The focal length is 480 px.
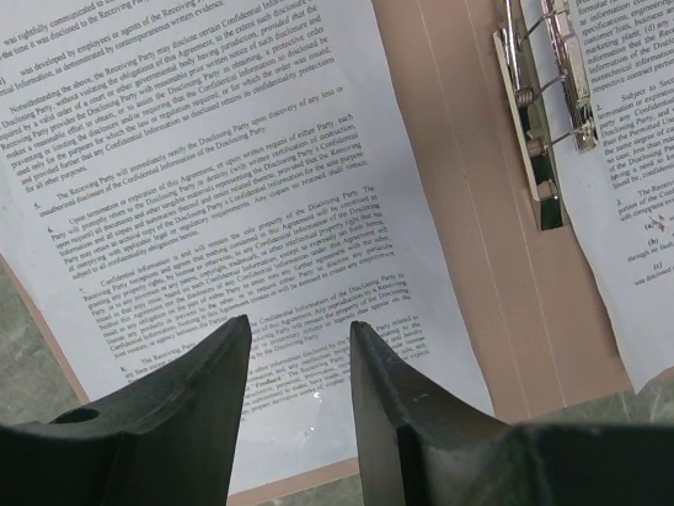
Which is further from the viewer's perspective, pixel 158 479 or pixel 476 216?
pixel 476 216

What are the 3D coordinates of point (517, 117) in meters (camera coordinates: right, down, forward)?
(0.083, -0.062, 0.228)

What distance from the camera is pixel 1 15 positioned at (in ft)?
0.685

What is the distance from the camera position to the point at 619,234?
0.248 m

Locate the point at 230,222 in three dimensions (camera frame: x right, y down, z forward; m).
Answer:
(-0.053, -0.015, 0.238)

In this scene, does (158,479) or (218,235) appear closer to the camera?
(158,479)

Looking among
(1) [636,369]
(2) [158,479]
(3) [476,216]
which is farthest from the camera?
(1) [636,369]

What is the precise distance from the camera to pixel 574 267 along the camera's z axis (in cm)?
25.2

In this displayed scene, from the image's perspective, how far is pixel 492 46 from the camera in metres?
0.224

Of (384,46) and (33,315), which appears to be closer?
(384,46)

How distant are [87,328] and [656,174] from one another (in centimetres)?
29.9

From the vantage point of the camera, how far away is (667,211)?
0.809ft

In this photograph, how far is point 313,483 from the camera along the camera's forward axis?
0.920 ft

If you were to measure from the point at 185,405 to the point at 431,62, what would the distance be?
0.196 m

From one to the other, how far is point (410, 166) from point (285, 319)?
100 mm

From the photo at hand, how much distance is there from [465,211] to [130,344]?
187 millimetres

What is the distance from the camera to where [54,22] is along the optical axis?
0.692 ft

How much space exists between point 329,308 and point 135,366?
0.110 meters

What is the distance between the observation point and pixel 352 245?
0.245 meters

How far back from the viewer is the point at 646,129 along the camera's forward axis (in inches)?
9.31

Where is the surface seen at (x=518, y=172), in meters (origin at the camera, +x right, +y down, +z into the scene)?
(0.088, -0.039, 0.238)

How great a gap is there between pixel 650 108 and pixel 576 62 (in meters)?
0.045

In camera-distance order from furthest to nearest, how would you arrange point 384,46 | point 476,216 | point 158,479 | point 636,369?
1. point 636,369
2. point 476,216
3. point 384,46
4. point 158,479
